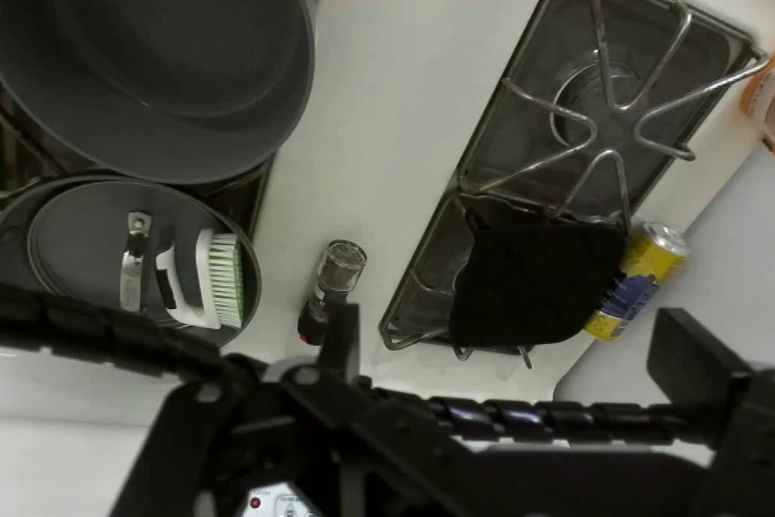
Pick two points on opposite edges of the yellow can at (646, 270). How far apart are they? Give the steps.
True size ≈ 14.6 cm
Edge pixels: (611, 340), (668, 227)
Apparent size = √((668 - 611)² + (340 - 227)²) = 127 px
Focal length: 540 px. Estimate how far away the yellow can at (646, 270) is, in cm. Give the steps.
Distance = focal length · true size / apparent size = 540 · 14.6 / 127 = 62.1 cm
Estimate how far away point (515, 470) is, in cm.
8.4
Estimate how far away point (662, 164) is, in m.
0.560
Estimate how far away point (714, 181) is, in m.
0.585
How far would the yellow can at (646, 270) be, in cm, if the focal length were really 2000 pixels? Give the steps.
Distance = focal length · true size / apparent size = 2000 · 14.6 / 127 = 229.9 cm
